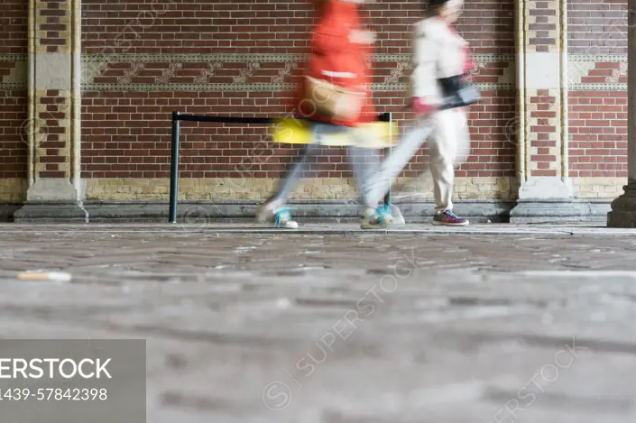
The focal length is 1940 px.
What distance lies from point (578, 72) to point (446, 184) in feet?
24.9

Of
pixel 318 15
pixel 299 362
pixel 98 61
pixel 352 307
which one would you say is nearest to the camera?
pixel 299 362

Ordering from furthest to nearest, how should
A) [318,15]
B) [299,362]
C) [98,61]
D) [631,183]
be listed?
[98,61], [631,183], [318,15], [299,362]

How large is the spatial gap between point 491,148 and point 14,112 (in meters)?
5.12

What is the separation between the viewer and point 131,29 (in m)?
20.7

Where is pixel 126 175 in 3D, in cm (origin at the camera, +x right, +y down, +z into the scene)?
(-205, -39, 2074)

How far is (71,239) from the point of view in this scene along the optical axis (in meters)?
10.3

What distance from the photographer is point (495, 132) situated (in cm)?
2089

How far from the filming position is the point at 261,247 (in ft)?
27.9

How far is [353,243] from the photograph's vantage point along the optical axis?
9.57m

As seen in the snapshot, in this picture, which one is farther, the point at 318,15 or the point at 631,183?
the point at 631,183

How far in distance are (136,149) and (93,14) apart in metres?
1.51

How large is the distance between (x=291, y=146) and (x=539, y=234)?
9268mm

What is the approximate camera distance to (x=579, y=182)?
20.8 m

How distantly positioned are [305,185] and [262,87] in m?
1.17

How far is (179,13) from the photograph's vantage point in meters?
20.8

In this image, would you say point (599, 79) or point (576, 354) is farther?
point (599, 79)

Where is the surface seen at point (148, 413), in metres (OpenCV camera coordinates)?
(-0.18, 0.22, 2.10)

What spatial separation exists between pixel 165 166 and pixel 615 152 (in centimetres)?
488

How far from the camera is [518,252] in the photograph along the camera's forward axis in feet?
26.2

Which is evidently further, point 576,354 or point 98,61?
point 98,61

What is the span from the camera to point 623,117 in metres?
21.0

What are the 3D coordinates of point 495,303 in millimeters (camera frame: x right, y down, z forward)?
(371, 192, 4039)
